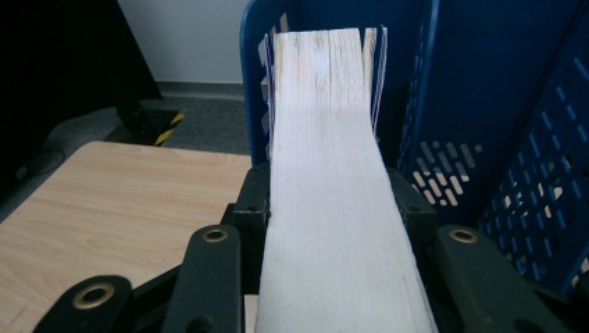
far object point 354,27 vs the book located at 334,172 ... point 354,27
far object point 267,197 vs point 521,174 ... point 521,174
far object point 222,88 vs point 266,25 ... point 222,88
